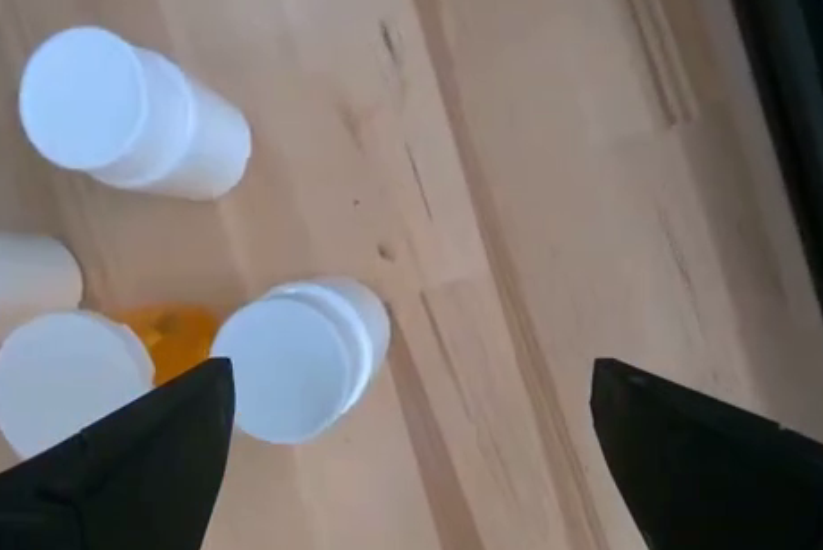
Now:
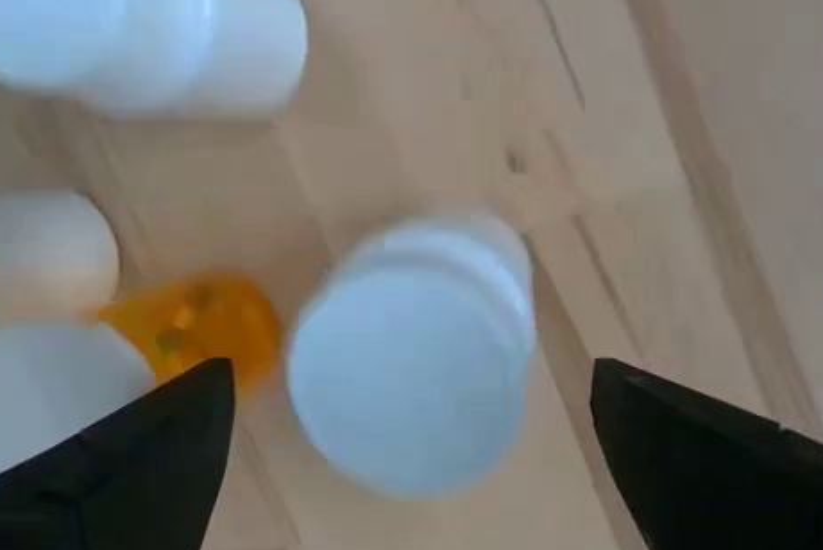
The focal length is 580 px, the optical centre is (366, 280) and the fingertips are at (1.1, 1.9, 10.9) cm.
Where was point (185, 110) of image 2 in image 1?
[161, 189]
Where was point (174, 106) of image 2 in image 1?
[155, 186]
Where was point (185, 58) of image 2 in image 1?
[170, 157]
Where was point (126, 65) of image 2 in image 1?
[134, 158]
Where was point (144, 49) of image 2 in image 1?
[148, 149]
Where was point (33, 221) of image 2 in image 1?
[25, 253]
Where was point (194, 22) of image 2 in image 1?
[181, 138]
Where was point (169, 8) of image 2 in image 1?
[169, 125]
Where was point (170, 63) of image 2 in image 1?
[161, 159]
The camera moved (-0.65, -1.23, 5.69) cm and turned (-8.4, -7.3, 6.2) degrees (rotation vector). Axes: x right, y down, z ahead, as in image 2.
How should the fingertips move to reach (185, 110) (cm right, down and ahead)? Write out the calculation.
Match in image 1: (161, 189)
Lens distortion: small
Corrected for the turn = (161, 189) rotated by (8.4, 7.3, -6.2) degrees = (223, 123)
Shift in x = 223 − 185 = 38 px
Pixels from centre = 223 − 366 = -143 px
Depth = (focal length × move right − pixels from centre × move ahead) / shift = (580 × (-0.65) − (-143) × 5.69) / 38 = (-377 − (-813.67)) / 38 = 436.67 / 38 = 11.5 cm
Right of the camera = (x − centre x) × depth / focal length = (185 − 366) × 11.5 / 580 = -3.6 cm
Down from the camera = (y − centre y) × depth / focal length = (110 − 280) × 11.5 / 580 = -3.4 cm
Offset = (right, down, depth) − fingertips = (-3.6, -3.4, 11.5) − (1.1, 1.9, 10.9) = (-4.7, -5.3, 0.6) cm
If I closed now, would that point be between the fingertips? no
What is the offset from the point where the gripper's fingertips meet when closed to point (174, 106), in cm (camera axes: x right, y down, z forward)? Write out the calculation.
Match in image 1: (155, 186)
Lens distortion: small
Corrected for the turn = (155, 186) rotated by (8.4, 7.3, -6.2) degrees = (217, 121)
Shift in x = 217 − 174 = 43 px
Pixels from centre = 217 − 366 = -149 px
Depth = (focal length × move right − pixels from centre × move ahead) / shift = (580 × (-0.65) − (-149) × 5.69) / 43 = (-377 − (-847.81)) / 43 = 470.81 / 43 = 10.9 cm
Right of the camera = (x − centre x) × depth / focal length = (174 − 366) × 10.9 / 580 = -3.6 cm
Down from the camera = (y − centre y) × depth / focal length = (106 − 280) × 10.9 / 580 = -3.3 cm
Offset = (right, down, depth) − fingertips = (-3.6, -3.3, 10.9) − (1.1, 1.9, 10.9) = (-4.7, -5.2, 0.0) cm
If I closed now, would that point be between the fingertips? no
